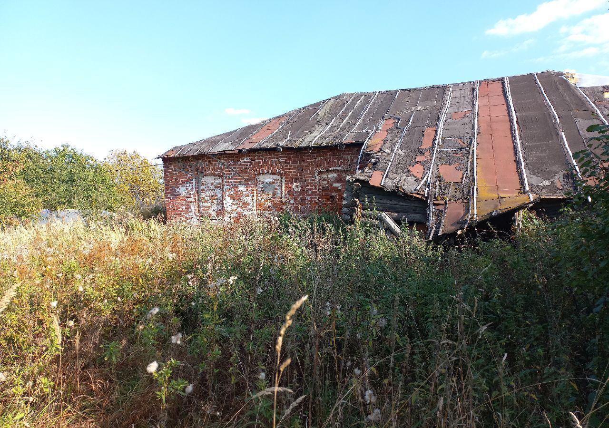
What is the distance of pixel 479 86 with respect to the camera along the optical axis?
11859mm

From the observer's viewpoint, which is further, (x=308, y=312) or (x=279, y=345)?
(x=308, y=312)

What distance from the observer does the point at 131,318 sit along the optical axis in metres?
3.21

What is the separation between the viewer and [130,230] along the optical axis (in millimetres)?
6980

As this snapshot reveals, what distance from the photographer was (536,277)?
115 inches

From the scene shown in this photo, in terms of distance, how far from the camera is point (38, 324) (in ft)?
9.54

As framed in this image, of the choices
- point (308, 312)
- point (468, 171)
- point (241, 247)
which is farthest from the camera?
point (468, 171)

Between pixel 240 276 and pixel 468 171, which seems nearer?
pixel 240 276

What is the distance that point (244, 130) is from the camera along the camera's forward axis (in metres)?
14.0

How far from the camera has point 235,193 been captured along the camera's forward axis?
13016mm

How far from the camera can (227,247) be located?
4.96m

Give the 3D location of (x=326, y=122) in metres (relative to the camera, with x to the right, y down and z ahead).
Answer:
(0.79, -3.34, 12.31)

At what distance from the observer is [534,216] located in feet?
20.3

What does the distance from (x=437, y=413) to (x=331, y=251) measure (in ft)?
11.5

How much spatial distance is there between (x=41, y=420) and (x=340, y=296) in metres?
2.18

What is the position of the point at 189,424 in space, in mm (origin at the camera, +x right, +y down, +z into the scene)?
(-741, 1355, 2158)

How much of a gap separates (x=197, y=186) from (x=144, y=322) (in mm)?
11352

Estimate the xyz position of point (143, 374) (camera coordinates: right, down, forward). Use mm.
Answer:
(-1183, 1187, 2477)

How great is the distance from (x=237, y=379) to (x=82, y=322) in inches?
59.9

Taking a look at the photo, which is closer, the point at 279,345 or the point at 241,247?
the point at 279,345

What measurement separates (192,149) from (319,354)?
12.8 meters

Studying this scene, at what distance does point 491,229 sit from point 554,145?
305cm

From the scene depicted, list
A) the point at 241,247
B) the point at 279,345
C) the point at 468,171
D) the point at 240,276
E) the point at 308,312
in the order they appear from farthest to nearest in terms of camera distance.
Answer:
the point at 468,171 > the point at 241,247 > the point at 240,276 > the point at 308,312 > the point at 279,345
